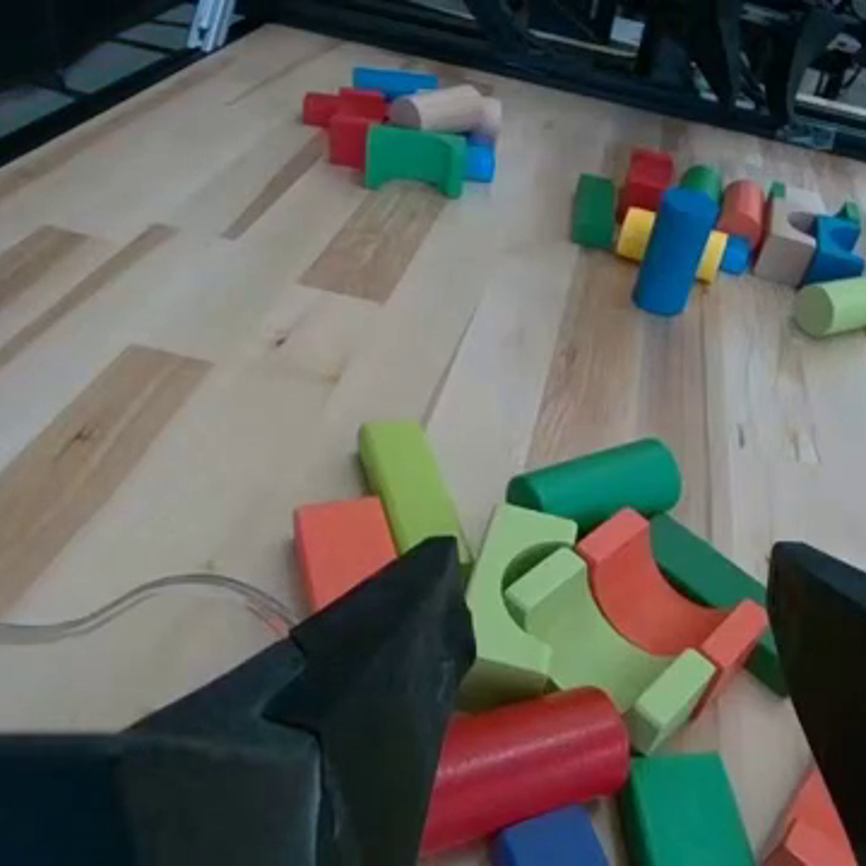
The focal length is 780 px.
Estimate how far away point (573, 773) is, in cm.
20.1
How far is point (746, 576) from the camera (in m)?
0.277
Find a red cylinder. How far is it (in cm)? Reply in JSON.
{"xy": [537, 756], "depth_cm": 20.0}
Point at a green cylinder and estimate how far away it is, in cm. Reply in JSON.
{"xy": [617, 479], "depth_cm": 28.5}
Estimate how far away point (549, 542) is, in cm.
25.2
